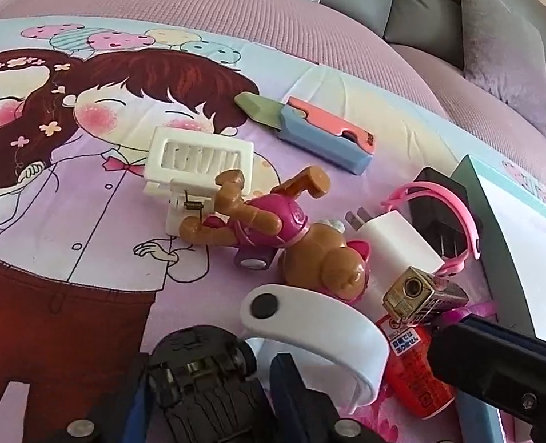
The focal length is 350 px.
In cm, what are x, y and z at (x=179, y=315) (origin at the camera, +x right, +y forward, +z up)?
(-3.7, 13.2, -3.7)

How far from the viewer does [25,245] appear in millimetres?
126

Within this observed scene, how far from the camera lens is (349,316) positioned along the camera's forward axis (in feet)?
0.35

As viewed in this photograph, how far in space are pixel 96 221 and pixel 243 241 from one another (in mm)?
69

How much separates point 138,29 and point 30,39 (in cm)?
11.2

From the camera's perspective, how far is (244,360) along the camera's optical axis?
0.354ft

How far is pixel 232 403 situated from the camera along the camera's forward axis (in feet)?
0.32

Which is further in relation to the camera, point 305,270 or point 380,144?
point 380,144

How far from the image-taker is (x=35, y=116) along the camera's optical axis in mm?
179

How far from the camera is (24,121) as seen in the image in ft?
0.57

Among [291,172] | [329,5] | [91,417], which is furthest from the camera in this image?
[329,5]

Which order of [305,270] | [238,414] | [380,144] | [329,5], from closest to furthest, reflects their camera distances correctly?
1. [238,414]
2. [305,270]
3. [380,144]
4. [329,5]

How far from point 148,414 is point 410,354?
113 millimetres

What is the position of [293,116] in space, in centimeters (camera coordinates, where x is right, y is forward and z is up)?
(1.5, 23.3, 7.2)

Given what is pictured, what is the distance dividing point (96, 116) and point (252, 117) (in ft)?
0.34

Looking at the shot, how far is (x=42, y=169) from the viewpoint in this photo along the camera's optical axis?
15.8 cm

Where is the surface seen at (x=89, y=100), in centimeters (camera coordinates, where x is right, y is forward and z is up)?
(-11.7, 20.1, 8.5)

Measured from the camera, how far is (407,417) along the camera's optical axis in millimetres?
137

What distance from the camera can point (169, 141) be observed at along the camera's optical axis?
165mm

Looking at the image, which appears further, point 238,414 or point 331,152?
point 331,152

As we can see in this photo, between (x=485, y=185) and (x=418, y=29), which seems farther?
(x=418, y=29)

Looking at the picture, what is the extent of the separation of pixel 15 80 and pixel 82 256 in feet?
0.56

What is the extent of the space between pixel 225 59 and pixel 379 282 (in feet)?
0.80
